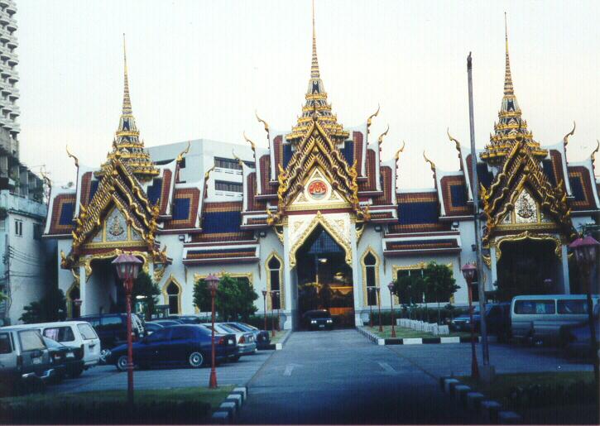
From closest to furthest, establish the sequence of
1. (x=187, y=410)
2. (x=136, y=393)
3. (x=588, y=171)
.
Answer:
(x=187, y=410), (x=136, y=393), (x=588, y=171)

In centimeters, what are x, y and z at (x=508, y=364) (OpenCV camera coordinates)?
(534, 387, 2414)

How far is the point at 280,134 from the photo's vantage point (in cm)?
5681

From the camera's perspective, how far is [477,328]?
36.7 meters

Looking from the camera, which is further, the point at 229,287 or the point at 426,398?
the point at 229,287

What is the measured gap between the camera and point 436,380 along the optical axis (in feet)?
67.5

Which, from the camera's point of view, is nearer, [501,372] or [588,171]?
[501,372]

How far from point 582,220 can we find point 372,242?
1200 centimetres

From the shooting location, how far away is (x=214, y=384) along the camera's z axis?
2055 cm

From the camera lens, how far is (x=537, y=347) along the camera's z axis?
3097 centimetres

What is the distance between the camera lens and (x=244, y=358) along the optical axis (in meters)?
31.1

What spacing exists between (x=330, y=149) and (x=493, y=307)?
19.7m

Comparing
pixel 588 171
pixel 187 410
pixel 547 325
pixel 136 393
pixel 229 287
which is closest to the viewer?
pixel 187 410

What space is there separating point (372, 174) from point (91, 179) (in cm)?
1698

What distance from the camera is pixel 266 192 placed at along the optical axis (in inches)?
2176

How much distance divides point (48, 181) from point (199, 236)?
390 inches

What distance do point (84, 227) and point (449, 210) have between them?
20.7 m

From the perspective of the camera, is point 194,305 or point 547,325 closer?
point 547,325

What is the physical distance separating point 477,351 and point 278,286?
26.0m

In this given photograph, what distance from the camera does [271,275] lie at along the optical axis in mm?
53906

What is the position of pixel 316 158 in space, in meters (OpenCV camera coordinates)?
(0.92, -3.05, 52.62)

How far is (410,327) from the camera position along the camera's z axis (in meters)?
46.6

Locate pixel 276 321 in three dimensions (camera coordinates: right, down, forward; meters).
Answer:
(-1.30, 5.88, 51.19)
